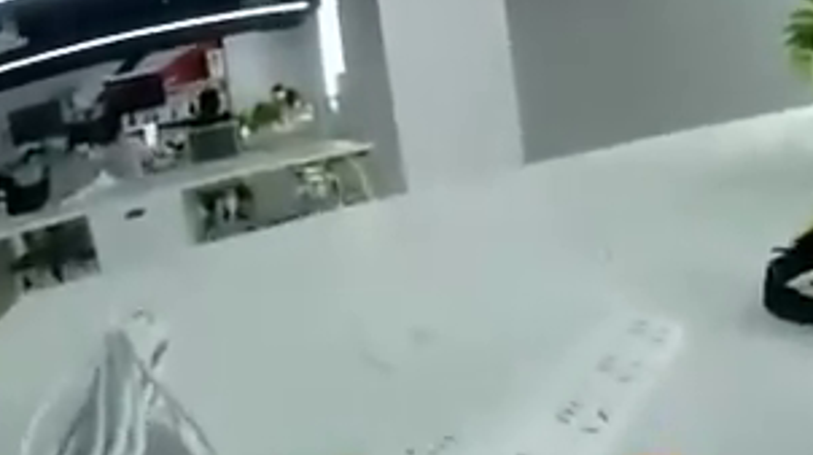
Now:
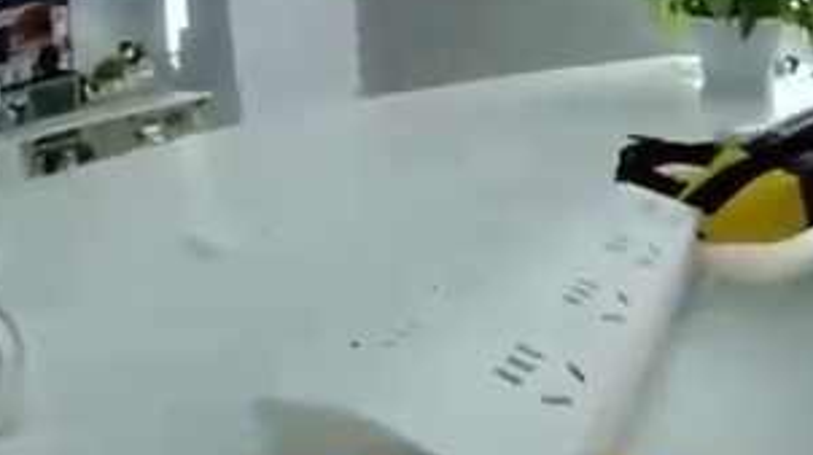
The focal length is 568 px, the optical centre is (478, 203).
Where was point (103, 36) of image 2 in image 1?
[260, 78]
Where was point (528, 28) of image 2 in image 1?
[682, 74]
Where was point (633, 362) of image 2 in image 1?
out of view
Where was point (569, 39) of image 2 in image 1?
[722, 84]
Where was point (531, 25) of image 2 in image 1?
[685, 71]
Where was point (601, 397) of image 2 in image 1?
out of view
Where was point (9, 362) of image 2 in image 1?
out of view
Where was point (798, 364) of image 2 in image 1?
out of view
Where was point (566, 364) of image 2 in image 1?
out of view
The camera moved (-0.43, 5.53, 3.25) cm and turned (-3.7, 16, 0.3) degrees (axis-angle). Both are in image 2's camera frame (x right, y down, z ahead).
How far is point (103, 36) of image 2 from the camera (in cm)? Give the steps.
Match in image 1: (260, 78)
Lens distortion: too large to triangulate
Depth by eye ≈ 395.6 cm
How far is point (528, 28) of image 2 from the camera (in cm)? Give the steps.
Match in image 1: (682, 74)
Lens distortion: too large to triangulate
Depth by eye ≈ 272.7 cm
